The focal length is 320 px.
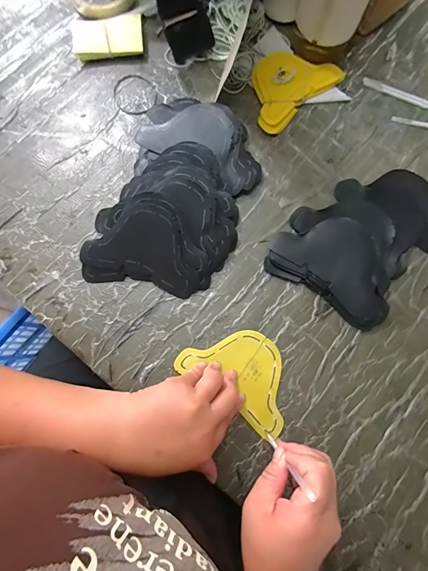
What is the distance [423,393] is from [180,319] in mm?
289

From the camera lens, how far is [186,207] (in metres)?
0.361

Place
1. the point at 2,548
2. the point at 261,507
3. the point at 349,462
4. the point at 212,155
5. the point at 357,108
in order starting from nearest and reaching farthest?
the point at 2,548, the point at 261,507, the point at 349,462, the point at 212,155, the point at 357,108

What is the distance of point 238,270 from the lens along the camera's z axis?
386 millimetres

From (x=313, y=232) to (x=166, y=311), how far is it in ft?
0.655

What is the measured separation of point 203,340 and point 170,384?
83 mm

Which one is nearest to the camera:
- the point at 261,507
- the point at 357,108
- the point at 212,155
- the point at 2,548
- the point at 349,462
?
the point at 2,548

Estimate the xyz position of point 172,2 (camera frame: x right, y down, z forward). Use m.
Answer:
(-0.049, -0.336, 0.375)

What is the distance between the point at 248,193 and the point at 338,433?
0.990 feet

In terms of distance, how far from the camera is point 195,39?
41.5 centimetres

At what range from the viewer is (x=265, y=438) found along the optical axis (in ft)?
1.114

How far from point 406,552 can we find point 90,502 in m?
0.324

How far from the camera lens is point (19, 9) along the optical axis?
455 millimetres

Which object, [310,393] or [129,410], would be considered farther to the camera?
[310,393]

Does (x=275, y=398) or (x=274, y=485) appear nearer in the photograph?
(x=274, y=485)

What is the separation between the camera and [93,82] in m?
0.433

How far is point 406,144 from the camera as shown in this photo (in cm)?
42.4

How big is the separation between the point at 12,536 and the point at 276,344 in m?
0.275

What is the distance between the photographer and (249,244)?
39.3 cm

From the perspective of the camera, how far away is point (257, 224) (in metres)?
0.399

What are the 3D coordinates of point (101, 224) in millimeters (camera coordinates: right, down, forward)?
(-134, -72, 375)

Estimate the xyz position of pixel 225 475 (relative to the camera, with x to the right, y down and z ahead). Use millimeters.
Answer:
(12, 201, 333)
